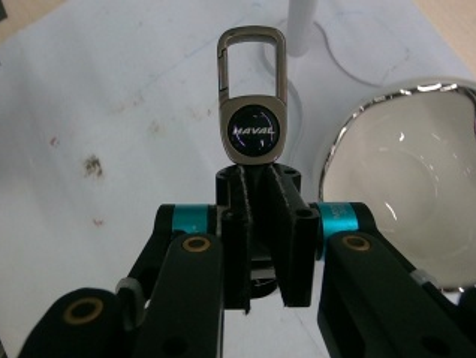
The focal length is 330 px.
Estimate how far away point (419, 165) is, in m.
0.267
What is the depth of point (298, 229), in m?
0.079
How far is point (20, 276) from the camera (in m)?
0.319
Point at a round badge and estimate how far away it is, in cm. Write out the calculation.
Pixel: (253, 125)
Edges: (235, 113), (271, 149)
Size in the image = √((271 - 235)² + (149 - 113)²) = 51 px
True size ≈ 1.9 cm
Depth = focal length · true size / size in the image = 330 · 1.9 / 51 = 12.3 cm
